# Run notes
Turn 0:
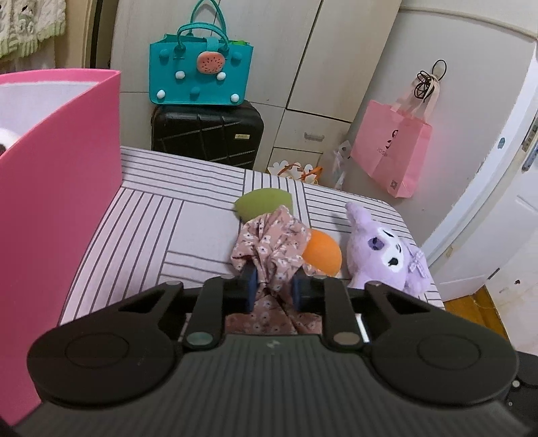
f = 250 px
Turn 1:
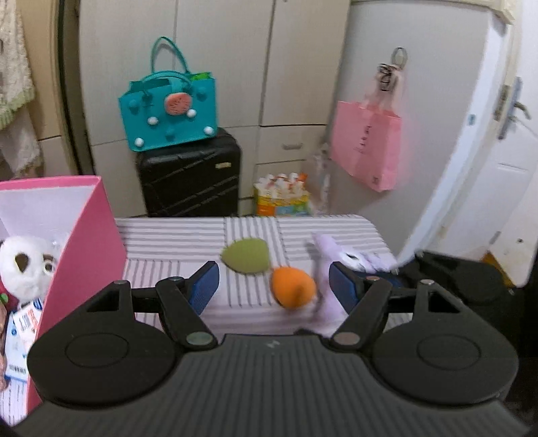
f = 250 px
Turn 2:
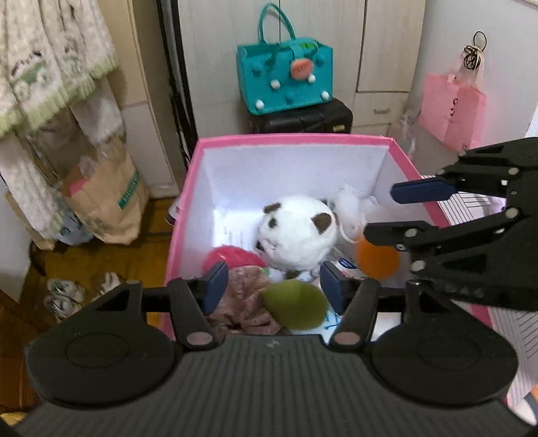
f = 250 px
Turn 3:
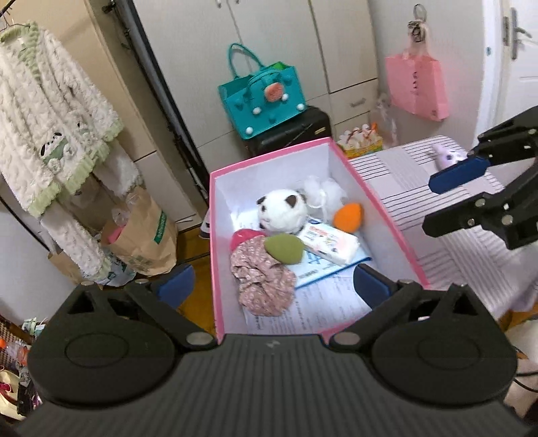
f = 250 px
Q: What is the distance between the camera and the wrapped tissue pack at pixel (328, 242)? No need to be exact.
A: Approx. 34 cm
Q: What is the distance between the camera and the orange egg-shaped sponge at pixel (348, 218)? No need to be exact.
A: Approx. 34 cm
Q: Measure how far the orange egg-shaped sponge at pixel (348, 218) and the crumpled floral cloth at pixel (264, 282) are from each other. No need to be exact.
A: Approx. 15 cm
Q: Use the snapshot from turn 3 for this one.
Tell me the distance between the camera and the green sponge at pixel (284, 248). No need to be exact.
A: Approx. 32 cm
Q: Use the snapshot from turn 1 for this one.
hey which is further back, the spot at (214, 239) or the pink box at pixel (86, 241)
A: The spot at (214, 239)
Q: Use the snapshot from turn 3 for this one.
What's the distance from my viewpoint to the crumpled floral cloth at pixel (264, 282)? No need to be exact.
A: Approx. 32 cm
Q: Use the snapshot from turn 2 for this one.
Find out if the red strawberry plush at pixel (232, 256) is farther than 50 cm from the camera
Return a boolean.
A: False
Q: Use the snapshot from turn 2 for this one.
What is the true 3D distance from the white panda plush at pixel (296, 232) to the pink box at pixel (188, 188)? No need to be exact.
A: Approx. 10 cm
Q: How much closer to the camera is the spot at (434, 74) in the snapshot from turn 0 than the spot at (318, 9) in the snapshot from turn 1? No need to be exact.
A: 12 cm
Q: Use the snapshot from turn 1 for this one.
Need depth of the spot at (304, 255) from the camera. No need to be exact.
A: Approx. 30 cm
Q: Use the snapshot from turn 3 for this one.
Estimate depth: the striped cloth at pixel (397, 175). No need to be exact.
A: Approx. 45 cm
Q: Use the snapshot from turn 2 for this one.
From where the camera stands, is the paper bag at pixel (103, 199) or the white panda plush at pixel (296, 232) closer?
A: The white panda plush
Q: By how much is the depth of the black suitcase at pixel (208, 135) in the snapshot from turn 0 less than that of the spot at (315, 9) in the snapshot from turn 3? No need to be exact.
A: 13 cm
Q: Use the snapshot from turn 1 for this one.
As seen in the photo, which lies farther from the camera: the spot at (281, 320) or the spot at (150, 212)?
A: The spot at (150, 212)
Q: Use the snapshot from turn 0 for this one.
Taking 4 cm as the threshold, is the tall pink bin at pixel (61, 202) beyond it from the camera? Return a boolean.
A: True
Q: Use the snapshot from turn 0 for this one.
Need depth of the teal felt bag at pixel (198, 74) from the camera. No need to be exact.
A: Approx. 63 cm
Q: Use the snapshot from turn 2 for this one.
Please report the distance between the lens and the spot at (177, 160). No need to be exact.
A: Approx. 119 cm
